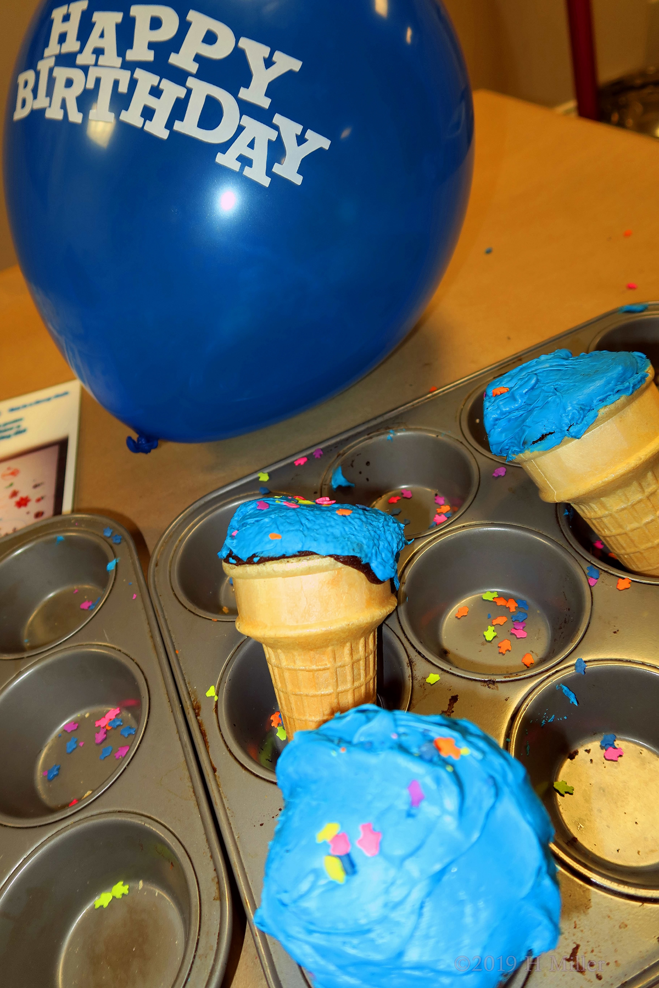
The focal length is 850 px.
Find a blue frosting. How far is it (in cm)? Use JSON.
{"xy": [314, 533], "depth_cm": 29.0}
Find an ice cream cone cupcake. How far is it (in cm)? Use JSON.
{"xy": [314, 599], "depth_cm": 29.0}
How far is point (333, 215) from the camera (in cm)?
34.6
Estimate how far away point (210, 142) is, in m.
0.323
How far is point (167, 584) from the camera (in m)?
0.393
